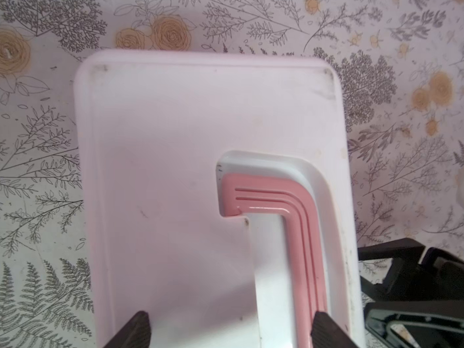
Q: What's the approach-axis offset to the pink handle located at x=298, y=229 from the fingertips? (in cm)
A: Around 4.0 centimetres to go.
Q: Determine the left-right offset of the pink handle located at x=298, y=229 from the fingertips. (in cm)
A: It's 3.8 centimetres right.
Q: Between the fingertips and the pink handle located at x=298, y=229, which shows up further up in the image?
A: The pink handle located at x=298, y=229 is further up in the image.
